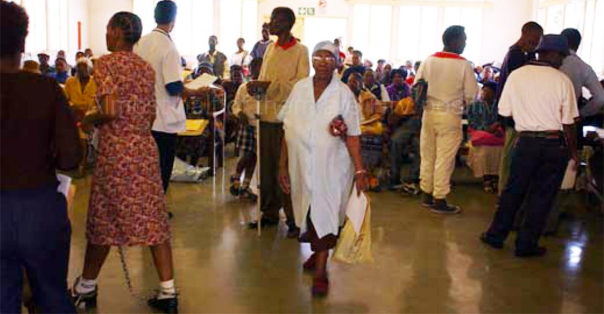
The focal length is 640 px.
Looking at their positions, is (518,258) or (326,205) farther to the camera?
(518,258)

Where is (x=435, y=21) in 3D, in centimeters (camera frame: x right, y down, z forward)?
(380, -387, 1830)

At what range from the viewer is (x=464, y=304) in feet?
11.3

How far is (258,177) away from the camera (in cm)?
469

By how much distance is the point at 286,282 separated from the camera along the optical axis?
3.68m

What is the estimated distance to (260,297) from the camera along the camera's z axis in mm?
3443

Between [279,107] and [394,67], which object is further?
[394,67]

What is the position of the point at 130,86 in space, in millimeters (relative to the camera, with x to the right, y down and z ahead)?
(-765, -315, 2867)

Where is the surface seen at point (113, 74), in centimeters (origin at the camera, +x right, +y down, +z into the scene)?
(-84, -36, 284)

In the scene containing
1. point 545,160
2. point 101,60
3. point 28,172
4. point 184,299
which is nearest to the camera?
point 28,172

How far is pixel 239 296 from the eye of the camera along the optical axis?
3.44m

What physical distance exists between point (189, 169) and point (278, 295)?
10.9 feet

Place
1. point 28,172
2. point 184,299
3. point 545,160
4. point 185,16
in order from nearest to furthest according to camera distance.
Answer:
point 28,172, point 184,299, point 545,160, point 185,16

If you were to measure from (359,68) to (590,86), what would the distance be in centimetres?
306

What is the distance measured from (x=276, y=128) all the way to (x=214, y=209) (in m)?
1.14

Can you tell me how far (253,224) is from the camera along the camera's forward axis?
483cm

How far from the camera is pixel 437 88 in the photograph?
5.23m

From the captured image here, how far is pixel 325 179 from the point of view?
11.1 feet

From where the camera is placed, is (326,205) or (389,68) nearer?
(326,205)

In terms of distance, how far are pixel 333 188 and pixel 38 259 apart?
5.45 ft

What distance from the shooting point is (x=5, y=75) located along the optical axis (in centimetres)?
203

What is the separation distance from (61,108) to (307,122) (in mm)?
1528

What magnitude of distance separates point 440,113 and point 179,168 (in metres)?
2.76
